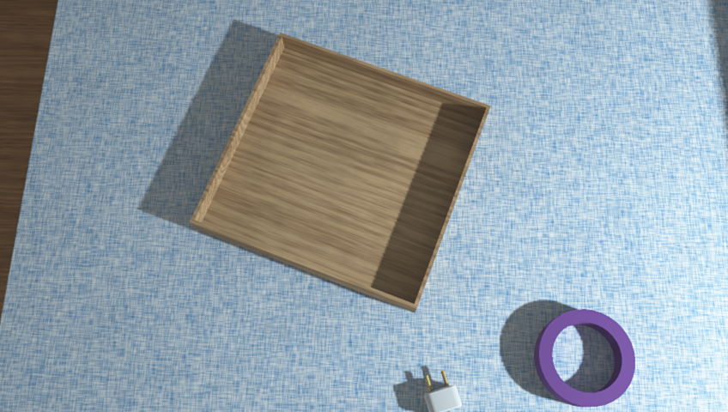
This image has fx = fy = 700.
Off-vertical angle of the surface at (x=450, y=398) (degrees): 89 degrees
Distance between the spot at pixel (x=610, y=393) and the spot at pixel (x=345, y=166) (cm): 40 centimetres
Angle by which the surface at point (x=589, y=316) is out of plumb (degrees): 90 degrees
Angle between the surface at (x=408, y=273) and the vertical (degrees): 90 degrees
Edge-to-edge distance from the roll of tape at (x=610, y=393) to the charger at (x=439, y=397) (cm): 9 centimetres
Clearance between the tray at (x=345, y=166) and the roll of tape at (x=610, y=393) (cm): 14 centimetres
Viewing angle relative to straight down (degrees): 17 degrees
